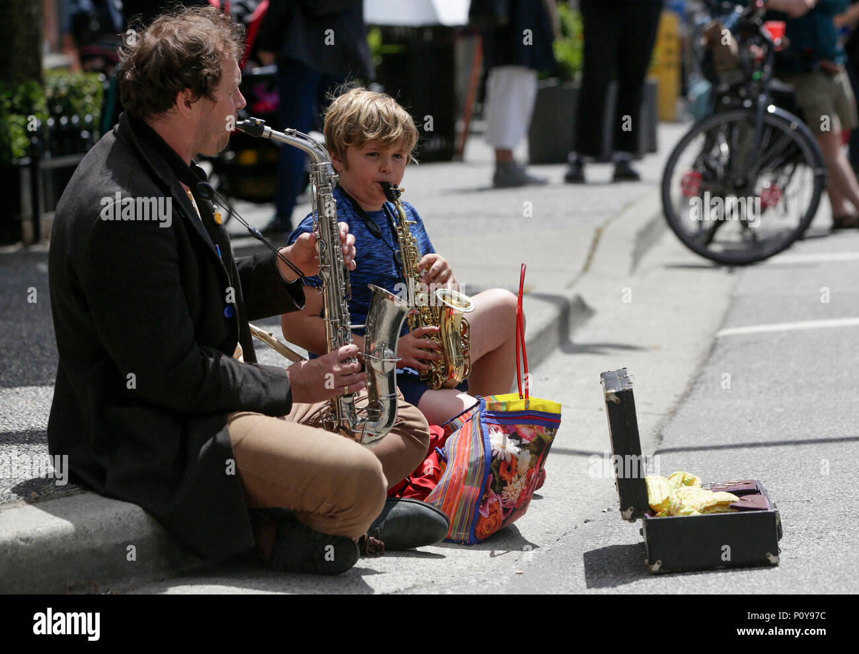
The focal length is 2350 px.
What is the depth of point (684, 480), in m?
6.539
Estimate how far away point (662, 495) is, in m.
6.141
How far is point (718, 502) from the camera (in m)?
6.113
